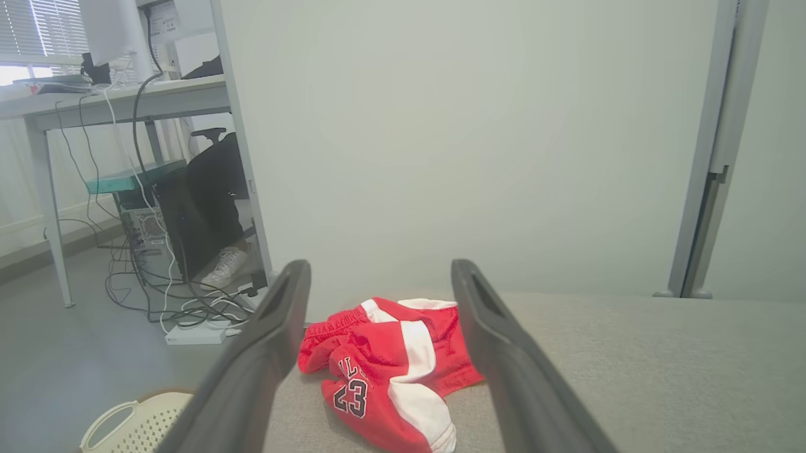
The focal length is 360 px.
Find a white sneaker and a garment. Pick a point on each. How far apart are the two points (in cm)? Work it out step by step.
White sneaker: pixel (233, 258), depth ≈ 166.2 cm
Garment: pixel (387, 344), depth ≈ 35.7 cm
Gap in the image plane ≈ 70.1 cm
Depth gap = 166.2 - 35.7 = 130.5 cm
Distance = √(gap in the image plane² + depth gap²) = √(70.1² + 130.5²) = 148.1 cm
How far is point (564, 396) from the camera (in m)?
0.063
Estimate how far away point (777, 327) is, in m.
0.394
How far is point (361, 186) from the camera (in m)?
0.859
